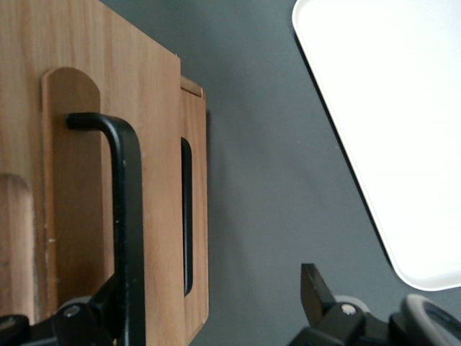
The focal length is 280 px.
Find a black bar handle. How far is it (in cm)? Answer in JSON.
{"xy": [186, 151], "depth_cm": 28.2}
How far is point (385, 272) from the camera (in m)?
0.337
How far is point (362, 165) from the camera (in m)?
0.338
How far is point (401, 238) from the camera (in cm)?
32.9
